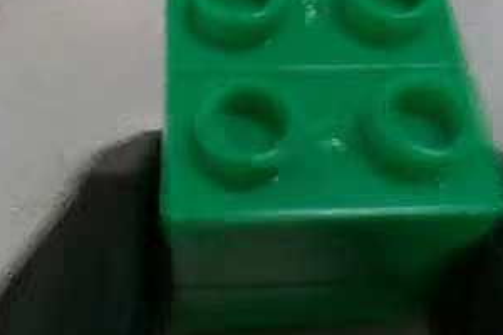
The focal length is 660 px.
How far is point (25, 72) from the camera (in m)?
0.113
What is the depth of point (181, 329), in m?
0.086
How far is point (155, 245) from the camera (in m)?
0.081
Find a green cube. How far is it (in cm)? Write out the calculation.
Pixel: (331, 164)
Endpoints: (164, 141), (486, 138)
Size in pixels = √((486 - 164)² + (141 - 138)²) = 322 px
Real size ≈ 3.5 cm
Distance from the camera = focal length × real size / size in pixels = 660 × 3.5 / 322 = 7.2 cm
